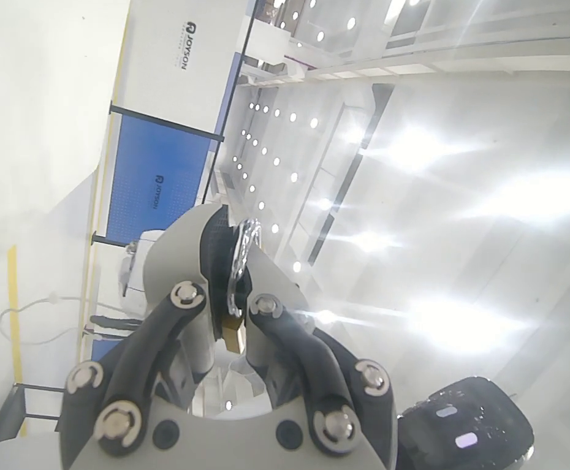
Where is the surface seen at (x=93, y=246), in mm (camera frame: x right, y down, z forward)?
(-2393, 148, 3330)

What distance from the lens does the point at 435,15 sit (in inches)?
209.89

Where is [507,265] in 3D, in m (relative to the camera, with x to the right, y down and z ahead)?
(3.030, 0.411, 4.419)

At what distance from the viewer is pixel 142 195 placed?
9.665 ft

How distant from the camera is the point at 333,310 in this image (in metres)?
7.12

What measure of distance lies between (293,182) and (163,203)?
632.3cm

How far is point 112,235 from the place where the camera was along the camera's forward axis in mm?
3095

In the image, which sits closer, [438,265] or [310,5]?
[438,265]

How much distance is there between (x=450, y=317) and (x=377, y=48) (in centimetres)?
549.7

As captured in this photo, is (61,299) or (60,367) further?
(60,367)

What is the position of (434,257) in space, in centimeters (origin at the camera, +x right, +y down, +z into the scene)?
(246.8, 37.9, 532.1)

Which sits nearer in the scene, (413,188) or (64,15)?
(64,15)

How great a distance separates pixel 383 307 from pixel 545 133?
3623 millimetres

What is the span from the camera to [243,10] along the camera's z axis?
244.4cm

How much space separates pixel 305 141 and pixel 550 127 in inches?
221.16

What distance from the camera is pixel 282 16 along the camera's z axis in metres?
8.89

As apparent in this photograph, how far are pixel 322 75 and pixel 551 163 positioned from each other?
5694 mm

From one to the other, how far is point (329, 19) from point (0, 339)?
30.983 ft

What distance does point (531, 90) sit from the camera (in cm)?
431.4

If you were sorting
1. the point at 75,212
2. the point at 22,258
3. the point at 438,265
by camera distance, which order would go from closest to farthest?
the point at 22,258, the point at 75,212, the point at 438,265

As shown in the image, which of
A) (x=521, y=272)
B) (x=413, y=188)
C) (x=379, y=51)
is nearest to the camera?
(x=521, y=272)

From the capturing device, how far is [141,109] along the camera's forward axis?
8.494ft

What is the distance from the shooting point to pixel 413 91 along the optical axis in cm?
594.6
